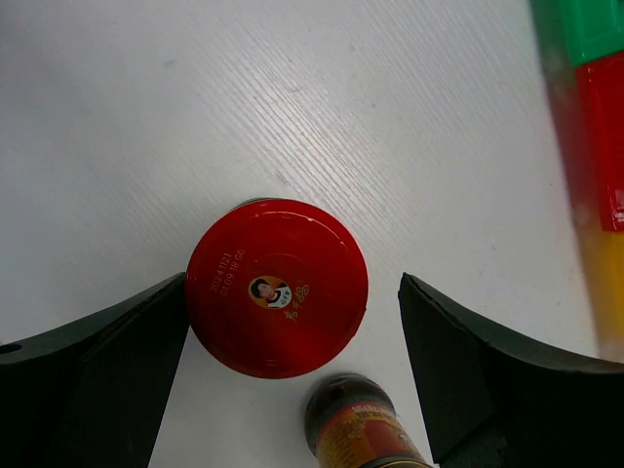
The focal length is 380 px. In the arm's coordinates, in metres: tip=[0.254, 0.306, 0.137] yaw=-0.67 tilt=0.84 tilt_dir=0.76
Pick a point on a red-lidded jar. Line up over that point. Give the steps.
Red-lidded jar: pixel (278, 280)
Going straight down, the gripper lands at: (296, 282)
Error right in the image ~ -0.008 m
Error up in the image ~ 0.004 m
Image right, in the arm's axes = (cos(yaw), sin(yaw)) = (cos(-0.67), sin(-0.67)) = (0.784, -0.621)
Image up, in the arm's axes = (-sin(yaw), cos(yaw)) = (0.621, 0.784)
Move = error right * image right + error up * image up = -0.008 * (0.784, -0.621) + 0.004 * (0.621, 0.784) = (-0.004, 0.008) m
Target = tip + move = (0.254, 0.306) + (-0.004, 0.008) = (0.250, 0.314) m
Length of the move = sqrt((-0.004)**2 + 0.008**2) = 0.009 m
Lined up to begin with (within 0.02 m)? 0.009 < 0.02, so yes
